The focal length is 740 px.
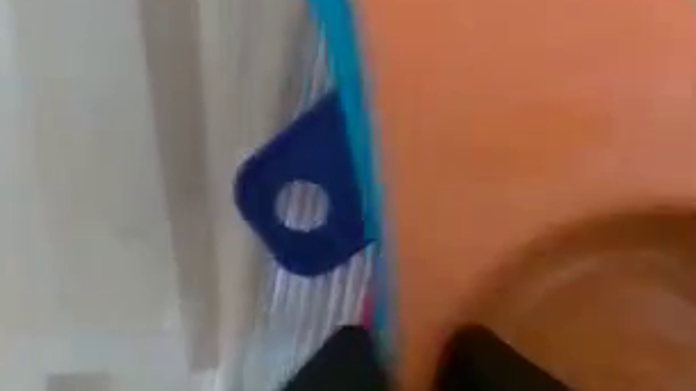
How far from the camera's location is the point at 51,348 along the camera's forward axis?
0.561 feet

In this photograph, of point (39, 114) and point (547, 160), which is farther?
point (39, 114)

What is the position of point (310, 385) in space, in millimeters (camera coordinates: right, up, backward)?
(-4, -21, -82)

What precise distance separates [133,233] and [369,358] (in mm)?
94

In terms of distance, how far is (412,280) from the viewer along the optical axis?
9.9cm

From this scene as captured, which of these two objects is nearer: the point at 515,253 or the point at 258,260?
the point at 515,253

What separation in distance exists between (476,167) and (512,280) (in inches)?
0.70

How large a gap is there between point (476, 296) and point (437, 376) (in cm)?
1.3

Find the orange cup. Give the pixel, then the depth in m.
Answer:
(626,333), 0.111 m

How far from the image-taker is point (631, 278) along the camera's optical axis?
0.112 metres

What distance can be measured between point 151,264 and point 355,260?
4.7 cm

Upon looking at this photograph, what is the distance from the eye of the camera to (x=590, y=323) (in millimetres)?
111

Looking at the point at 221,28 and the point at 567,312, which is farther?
the point at 221,28

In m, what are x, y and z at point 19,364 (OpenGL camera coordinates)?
(-0.078, -0.040, -0.172)

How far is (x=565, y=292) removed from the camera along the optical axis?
0.110 meters

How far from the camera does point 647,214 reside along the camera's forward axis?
0.345 feet

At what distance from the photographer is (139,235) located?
168 mm

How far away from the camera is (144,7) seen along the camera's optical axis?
16.6 cm
